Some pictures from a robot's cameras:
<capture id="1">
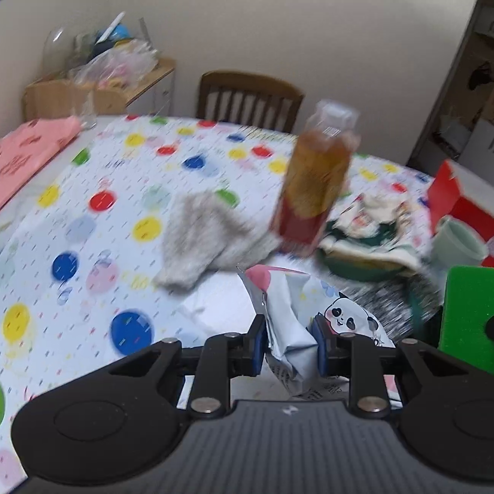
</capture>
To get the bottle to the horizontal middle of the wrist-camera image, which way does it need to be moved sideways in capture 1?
left
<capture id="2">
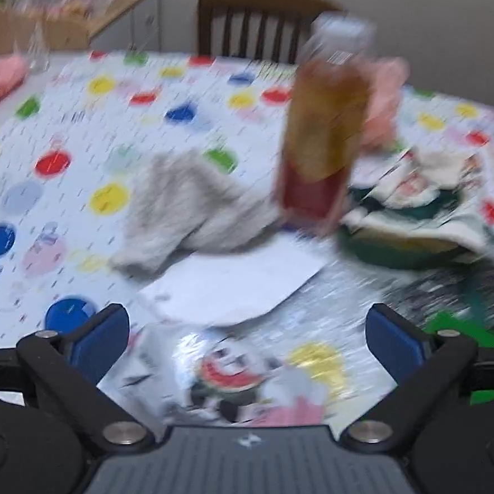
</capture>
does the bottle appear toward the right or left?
right
